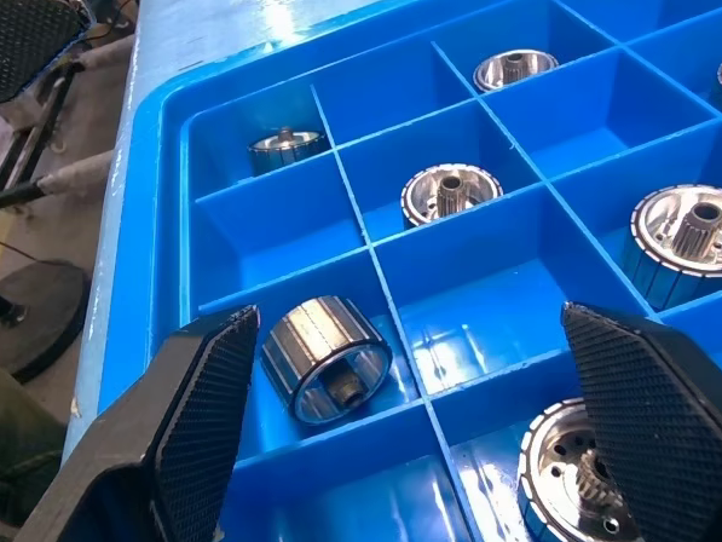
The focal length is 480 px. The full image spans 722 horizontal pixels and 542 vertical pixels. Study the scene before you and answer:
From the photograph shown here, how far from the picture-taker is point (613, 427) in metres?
0.08

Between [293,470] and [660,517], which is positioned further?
[293,470]

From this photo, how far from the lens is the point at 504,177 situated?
0.539ft

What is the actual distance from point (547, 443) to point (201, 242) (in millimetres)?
119

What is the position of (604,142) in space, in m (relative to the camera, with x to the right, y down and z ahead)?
(0.095, -0.050, 0.184)

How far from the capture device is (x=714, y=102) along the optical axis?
0.17 meters

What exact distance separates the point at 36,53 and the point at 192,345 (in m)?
0.07

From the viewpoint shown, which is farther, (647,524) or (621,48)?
(621,48)

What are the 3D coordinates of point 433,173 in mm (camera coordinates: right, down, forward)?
(26, -34, 168)

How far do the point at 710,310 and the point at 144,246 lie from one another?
0.15 meters

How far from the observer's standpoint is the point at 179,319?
5.17 inches

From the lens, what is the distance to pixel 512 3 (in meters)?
0.19

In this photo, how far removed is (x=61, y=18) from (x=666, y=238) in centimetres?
15.9

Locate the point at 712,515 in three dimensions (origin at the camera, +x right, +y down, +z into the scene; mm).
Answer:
(46, 32, 62)

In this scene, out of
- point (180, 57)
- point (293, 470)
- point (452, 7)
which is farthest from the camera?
point (180, 57)

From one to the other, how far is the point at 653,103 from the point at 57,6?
0.572 feet

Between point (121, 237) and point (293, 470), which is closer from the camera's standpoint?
point (293, 470)

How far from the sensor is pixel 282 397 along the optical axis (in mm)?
130

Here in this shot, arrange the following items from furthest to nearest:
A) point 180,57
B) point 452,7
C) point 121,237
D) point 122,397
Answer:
point 180,57, point 452,7, point 121,237, point 122,397

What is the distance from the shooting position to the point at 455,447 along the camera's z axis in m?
0.13

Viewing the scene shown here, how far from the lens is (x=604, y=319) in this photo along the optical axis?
0.286ft

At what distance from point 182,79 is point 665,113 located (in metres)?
0.18

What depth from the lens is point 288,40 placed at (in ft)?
0.62
